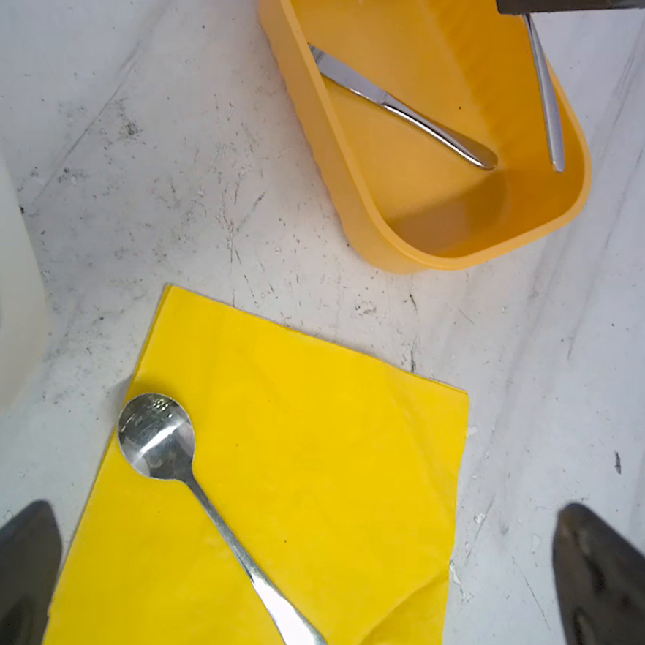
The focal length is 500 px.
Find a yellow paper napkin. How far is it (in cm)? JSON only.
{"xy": [306, 427], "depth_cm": 28.2}
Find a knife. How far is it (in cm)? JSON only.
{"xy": [397, 107], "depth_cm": 35.1}
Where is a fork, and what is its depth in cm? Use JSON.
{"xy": [552, 112], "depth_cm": 31.0}
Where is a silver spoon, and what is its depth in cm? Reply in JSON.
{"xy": [223, 526], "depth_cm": 25.7}
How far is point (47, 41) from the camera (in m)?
0.30
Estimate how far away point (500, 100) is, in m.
0.36
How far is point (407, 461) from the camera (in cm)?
29.3
